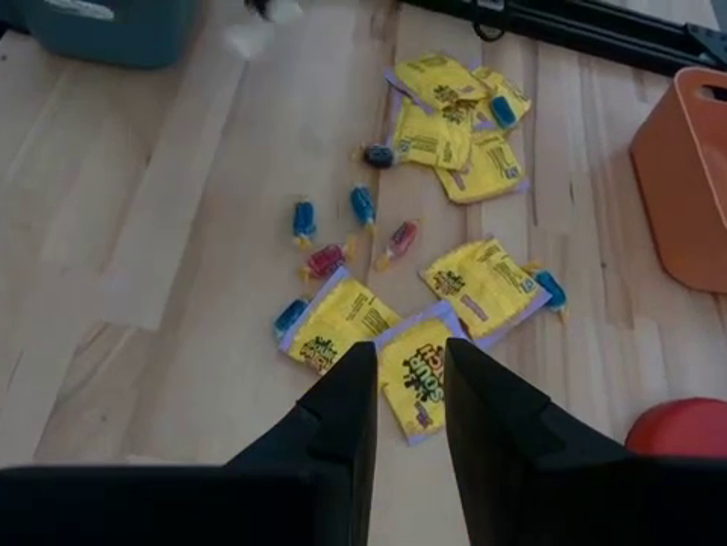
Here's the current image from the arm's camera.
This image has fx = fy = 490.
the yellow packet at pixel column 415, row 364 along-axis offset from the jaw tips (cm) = 20
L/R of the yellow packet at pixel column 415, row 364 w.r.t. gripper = right
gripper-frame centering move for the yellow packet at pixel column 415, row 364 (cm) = 3 to the right, 12 down
